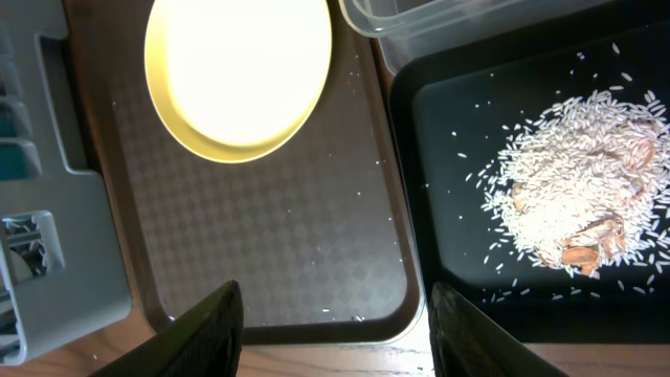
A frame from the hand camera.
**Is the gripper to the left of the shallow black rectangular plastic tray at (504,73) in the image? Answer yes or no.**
yes

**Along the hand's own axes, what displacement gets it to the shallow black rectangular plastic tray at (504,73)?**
right 11.5 cm, up 4.6 cm, forward 16.9 cm

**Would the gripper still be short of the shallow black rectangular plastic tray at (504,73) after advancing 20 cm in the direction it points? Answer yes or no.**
no

